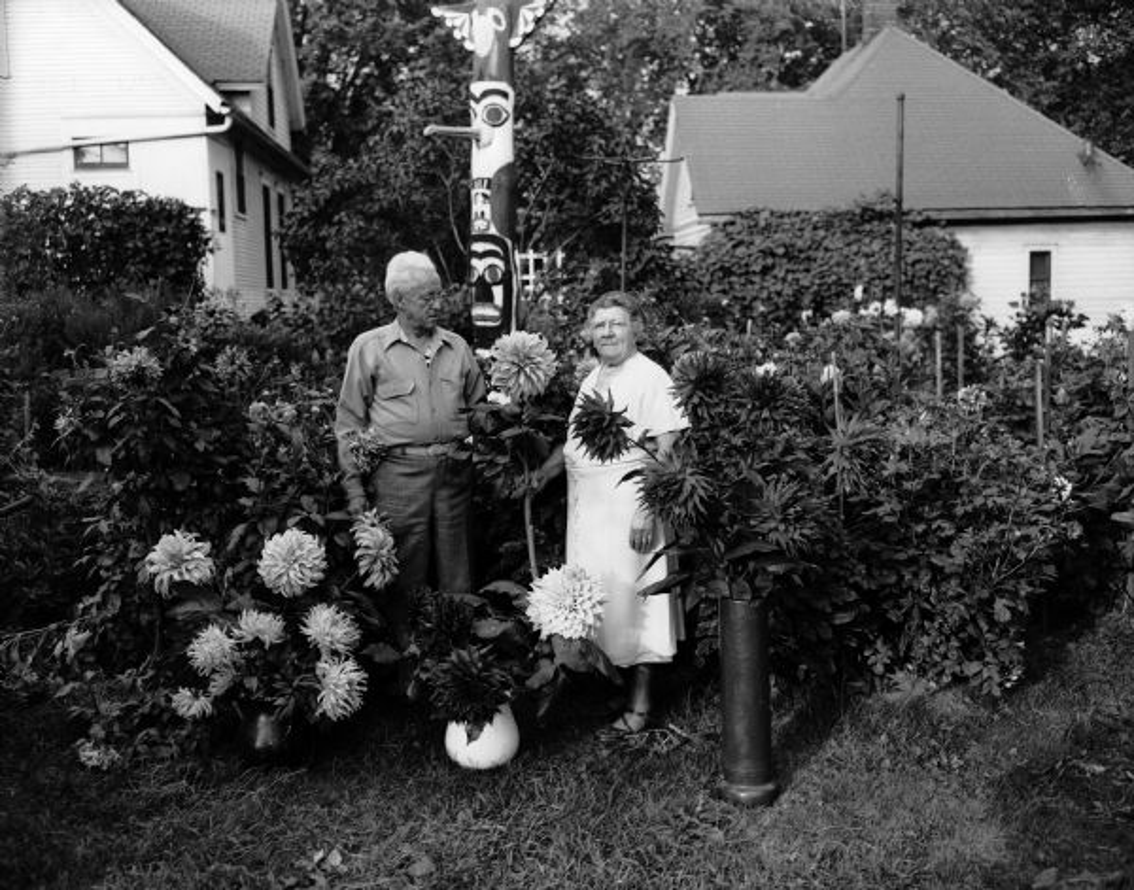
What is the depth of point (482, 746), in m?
4.398
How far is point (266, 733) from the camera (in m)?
4.285
